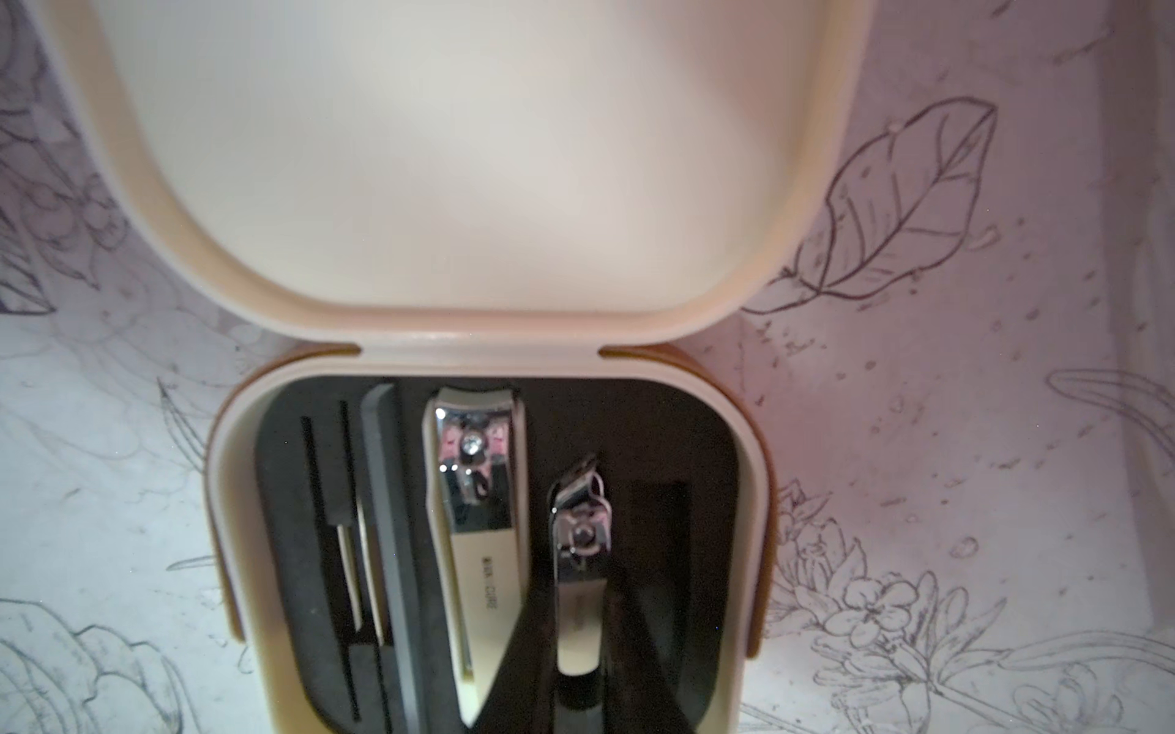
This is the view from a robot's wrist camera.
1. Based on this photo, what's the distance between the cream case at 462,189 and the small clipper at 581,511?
My estimate is 59 mm.
